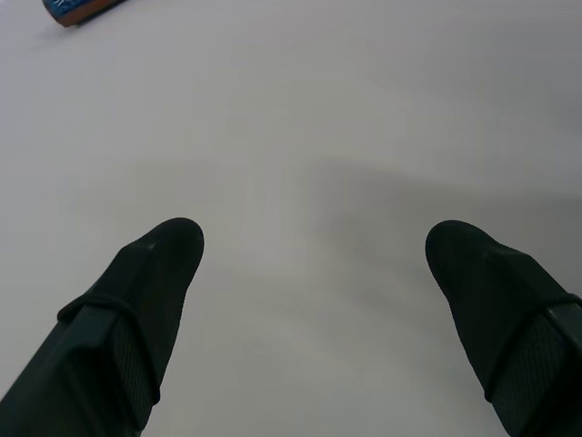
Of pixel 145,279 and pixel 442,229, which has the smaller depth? pixel 145,279
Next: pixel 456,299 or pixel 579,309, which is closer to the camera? pixel 579,309
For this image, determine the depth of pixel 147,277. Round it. 7 cm
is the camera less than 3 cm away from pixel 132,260 no
